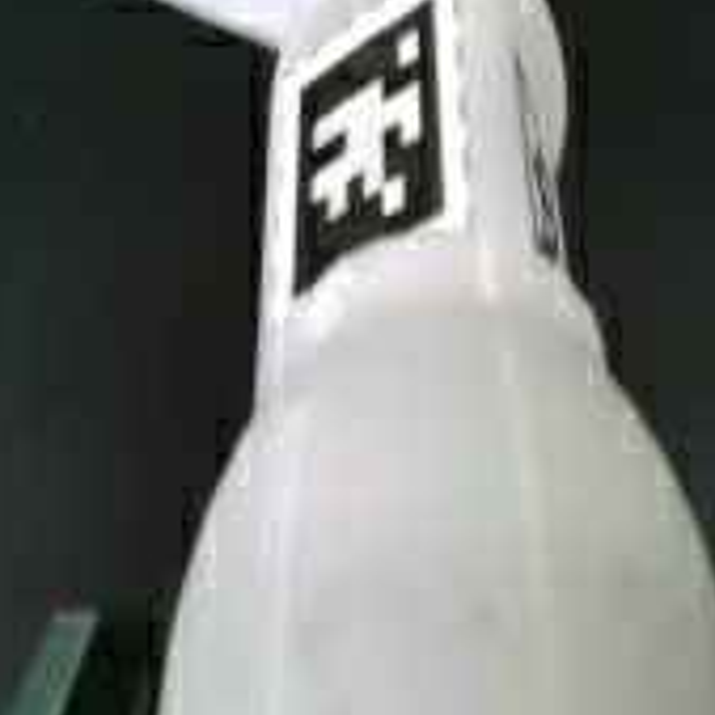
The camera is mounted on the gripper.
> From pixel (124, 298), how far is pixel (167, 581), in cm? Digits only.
5.8
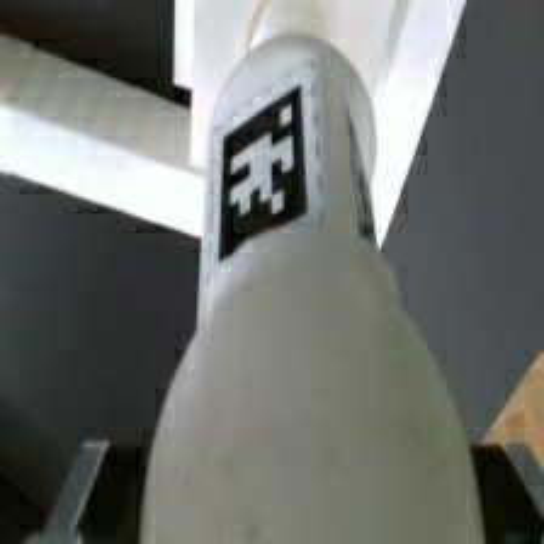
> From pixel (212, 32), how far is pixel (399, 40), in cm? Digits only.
7.0
